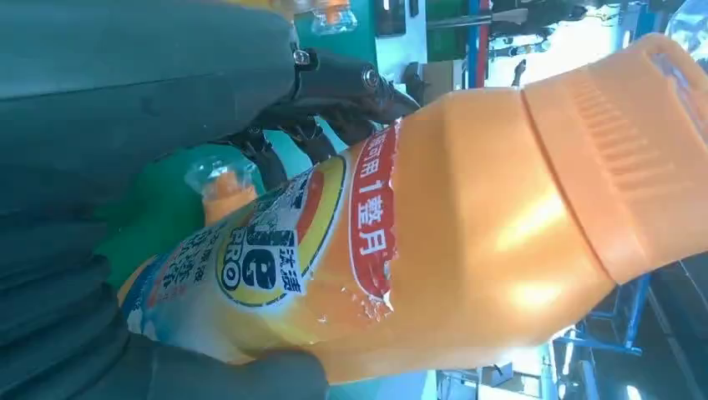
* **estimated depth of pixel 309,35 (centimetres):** 53
